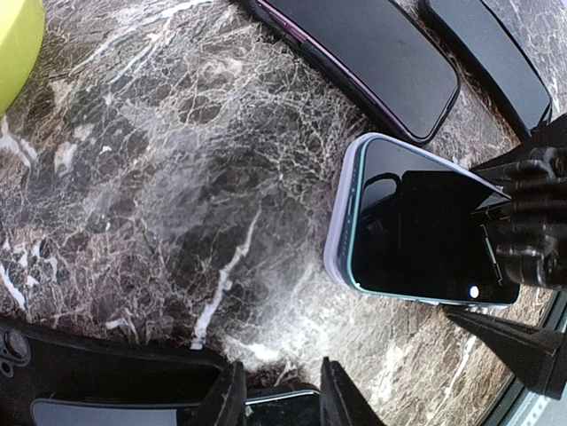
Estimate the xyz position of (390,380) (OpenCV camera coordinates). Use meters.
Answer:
(0.067, 0.096, 0.151)

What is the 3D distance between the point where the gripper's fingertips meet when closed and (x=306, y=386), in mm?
45

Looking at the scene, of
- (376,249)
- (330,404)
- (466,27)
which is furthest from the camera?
(466,27)

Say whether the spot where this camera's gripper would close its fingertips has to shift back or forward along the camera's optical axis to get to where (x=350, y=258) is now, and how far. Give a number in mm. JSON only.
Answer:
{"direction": "forward", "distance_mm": 30}

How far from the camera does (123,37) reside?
0.125m

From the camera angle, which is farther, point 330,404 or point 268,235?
point 268,235

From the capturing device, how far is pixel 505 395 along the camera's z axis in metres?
0.176

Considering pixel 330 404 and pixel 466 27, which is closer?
pixel 330 404

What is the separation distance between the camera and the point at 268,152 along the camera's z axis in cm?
13.9

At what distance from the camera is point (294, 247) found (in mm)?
141

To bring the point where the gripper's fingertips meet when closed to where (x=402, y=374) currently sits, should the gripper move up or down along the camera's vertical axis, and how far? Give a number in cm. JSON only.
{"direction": "down", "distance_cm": 4.0}

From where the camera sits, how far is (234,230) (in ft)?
0.444

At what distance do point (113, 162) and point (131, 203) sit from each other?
0.021m

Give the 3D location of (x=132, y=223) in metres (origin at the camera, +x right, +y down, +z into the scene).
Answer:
(-0.064, 0.004, 0.126)

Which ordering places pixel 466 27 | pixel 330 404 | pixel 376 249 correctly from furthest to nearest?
pixel 466 27, pixel 376 249, pixel 330 404

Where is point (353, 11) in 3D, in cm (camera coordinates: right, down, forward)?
(4.2, -10.9, 13.6)

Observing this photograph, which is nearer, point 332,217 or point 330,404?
point 330,404

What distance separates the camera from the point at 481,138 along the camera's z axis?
0.170 meters

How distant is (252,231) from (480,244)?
0.405ft

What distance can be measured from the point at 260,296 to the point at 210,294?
0.023 metres

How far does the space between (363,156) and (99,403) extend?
16.2 cm

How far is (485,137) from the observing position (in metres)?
0.171

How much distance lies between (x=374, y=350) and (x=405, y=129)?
0.385 feet

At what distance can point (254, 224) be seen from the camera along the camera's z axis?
13.7cm

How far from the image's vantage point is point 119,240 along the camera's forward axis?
0.124 m

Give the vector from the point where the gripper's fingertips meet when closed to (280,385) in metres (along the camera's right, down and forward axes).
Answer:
(0.000, 0.033, 0.045)

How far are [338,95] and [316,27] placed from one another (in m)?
0.037
